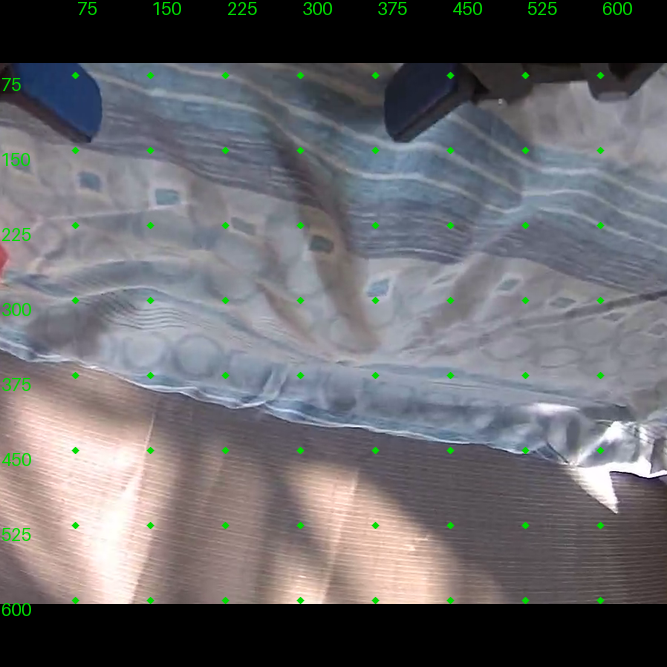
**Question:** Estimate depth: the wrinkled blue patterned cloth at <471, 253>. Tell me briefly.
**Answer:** Close to 0.216 meters.

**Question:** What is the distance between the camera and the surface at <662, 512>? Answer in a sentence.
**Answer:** That's 0.397 meters.

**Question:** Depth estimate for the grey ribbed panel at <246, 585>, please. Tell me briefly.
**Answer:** 0.323 meters from the camera.

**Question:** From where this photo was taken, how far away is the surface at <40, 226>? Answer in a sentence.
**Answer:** The depth is 0.236 meters.

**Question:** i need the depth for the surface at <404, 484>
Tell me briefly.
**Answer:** Somewhere near 0.377 meters.

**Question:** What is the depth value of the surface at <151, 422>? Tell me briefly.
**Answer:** 0.358 meters or so.

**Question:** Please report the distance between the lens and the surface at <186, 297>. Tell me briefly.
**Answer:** 0.282 meters from the camera.

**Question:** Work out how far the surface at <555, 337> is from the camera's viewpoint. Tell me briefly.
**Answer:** About 0.287 meters from the camera.

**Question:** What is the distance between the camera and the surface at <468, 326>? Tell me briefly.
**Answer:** Depth: 0.281 meters.

